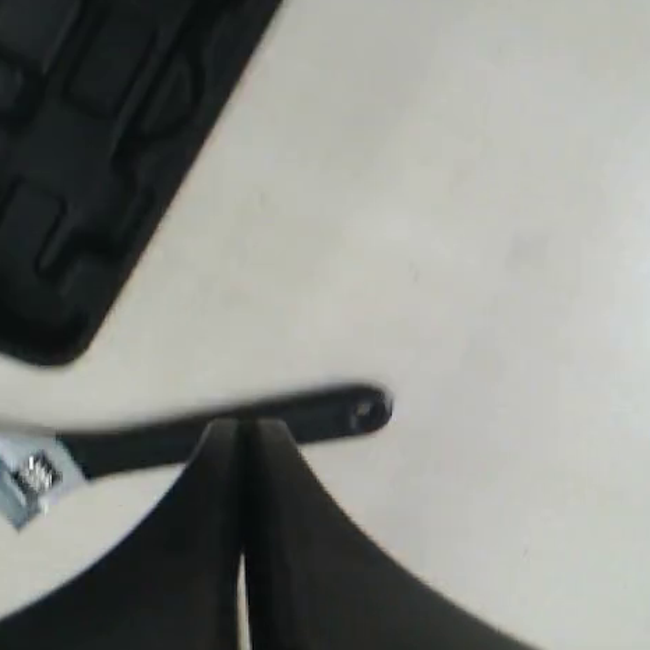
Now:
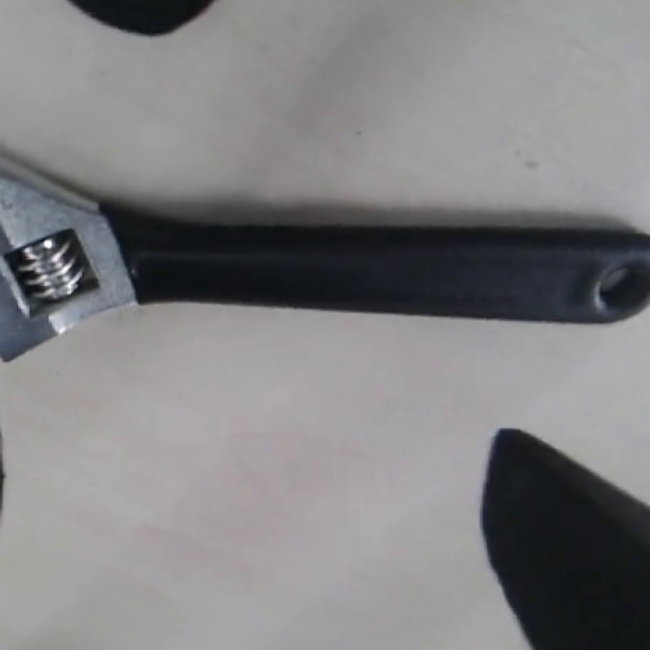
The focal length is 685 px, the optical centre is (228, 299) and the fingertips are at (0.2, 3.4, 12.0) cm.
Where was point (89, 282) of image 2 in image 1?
[56, 478]
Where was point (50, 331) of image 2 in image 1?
[39, 509]
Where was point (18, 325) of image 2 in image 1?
[21, 510]
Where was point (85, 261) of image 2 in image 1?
[52, 467]
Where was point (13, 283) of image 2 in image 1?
[15, 488]
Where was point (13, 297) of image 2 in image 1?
[16, 496]
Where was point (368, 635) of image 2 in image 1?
out of view
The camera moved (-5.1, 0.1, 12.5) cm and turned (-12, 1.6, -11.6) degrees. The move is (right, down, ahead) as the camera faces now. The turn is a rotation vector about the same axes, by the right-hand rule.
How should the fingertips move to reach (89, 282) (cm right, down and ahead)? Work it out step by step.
In image 1: (56, 478)
Lens distortion: small
Corrected for the turn = (56, 478) rotated by (12, -1.6, 11.6) degrees = (23, 293)
Parallax in x = 23 - 89 = -66 px
Pixels from centre = 23 - 228 = -205 px
Depth = (focal length × move right - pixels from centre × move ahead) / parallax = (685 × (-5.1) - (-205) × 12.5) / (-66) = (-3493.5 - (-2562.5)) / (-66) = -931 / (-66) = 14.1 cm
Right of the camera = (x - centre x) × depth / focal length = (89 - 228) × 14.1 / 685 = -2.9 cm
Down from the camera = (y - centre y) × depth / focal length = (282 - 299) × 14.1 / 685 = -0.3 cm
Offset = (right, down, depth) - fingertips = (-2.9, -0.3, 14.1) - (0.2, 3.4, 12.0) = (-3.1, -3.7, 2.1) cm
Between the fingers? no
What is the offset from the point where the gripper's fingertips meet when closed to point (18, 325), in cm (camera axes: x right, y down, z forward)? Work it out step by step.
In image 1: (21, 510)
Lens distortion: small, but there's too little parallax to triangulate reliably
Estimated depth ≈ 14.8 cm
Right of the camera = (x - centre x) × depth / focal length = (18 - 228) × 14.8 / 685 = -4.5 cm
Down from the camera = (y - centre y) × depth / focal length = (325 - 299) × 14.8 / 685 = 0.6 cm
Offset = (right, down, depth) - fingertips = (-4.5, 0.6, 14.8) - (0.2, 3.4, 12.0) = (-4.7, -2.8, 2.8) cm
Between the fingers? no
